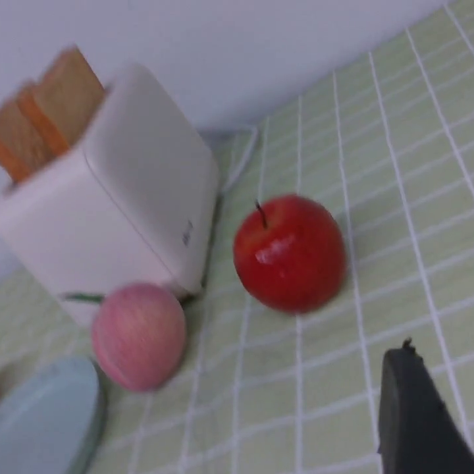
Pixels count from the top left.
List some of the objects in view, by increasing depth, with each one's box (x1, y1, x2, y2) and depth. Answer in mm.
- red apple: [233, 194, 346, 313]; 401 mm
- pink peach: [91, 283, 186, 392]; 457 mm
- bread slice: [18, 47, 105, 157]; 491 mm

